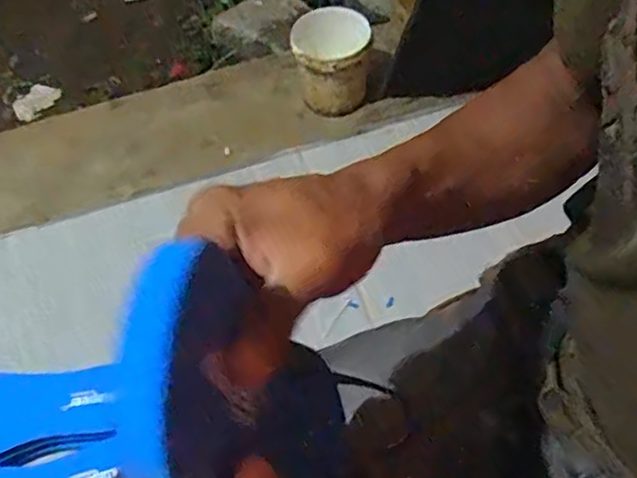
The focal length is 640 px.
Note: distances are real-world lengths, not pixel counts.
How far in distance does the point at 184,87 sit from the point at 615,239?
0.929m

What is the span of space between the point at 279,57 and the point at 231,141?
20.8 cm

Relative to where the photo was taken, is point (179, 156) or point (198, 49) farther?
point (198, 49)

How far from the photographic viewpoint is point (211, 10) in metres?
1.470

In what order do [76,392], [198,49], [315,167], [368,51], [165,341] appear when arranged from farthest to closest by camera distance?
[198,49], [368,51], [315,167], [76,392], [165,341]

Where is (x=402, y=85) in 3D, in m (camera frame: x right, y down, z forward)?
(0.119, -0.216, 0.911)

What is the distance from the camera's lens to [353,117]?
3.548 ft

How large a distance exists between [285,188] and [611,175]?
0.178 meters

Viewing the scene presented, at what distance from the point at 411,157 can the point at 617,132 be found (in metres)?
0.101

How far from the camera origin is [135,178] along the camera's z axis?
1032mm

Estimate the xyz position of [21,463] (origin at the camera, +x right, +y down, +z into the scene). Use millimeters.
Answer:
(-301, 228, 647)

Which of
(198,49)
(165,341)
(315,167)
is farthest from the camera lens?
(198,49)

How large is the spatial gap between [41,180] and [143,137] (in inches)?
6.74

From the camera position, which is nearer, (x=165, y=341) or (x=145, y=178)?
(x=165, y=341)

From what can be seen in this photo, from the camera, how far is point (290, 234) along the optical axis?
23.5 centimetres

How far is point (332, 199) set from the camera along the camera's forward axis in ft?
0.819

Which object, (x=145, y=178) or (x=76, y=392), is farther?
(x=145, y=178)

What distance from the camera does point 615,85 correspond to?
30.0 cm

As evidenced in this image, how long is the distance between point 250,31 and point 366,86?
471mm

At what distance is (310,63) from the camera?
0.977 metres

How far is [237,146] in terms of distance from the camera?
106.6cm

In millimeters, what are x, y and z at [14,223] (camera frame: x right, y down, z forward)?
(-481, -23, 1033)

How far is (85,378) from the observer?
69.1 centimetres
